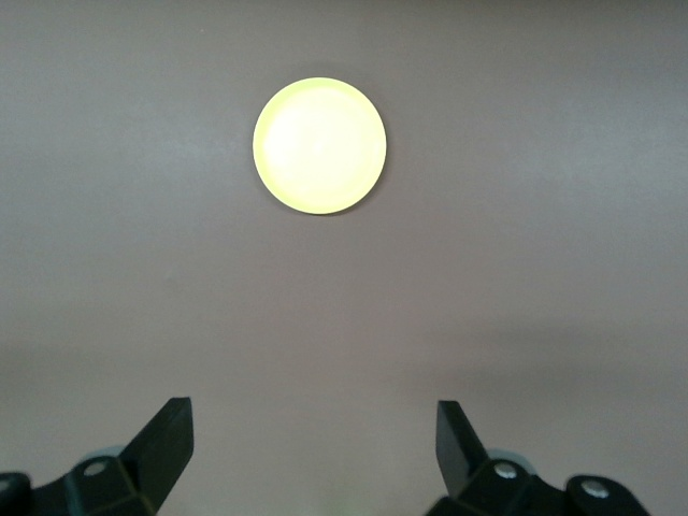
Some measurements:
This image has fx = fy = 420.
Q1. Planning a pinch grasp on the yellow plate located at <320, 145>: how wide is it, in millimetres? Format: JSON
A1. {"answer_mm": 186}

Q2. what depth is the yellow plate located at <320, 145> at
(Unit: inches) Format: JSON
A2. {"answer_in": 23.2}

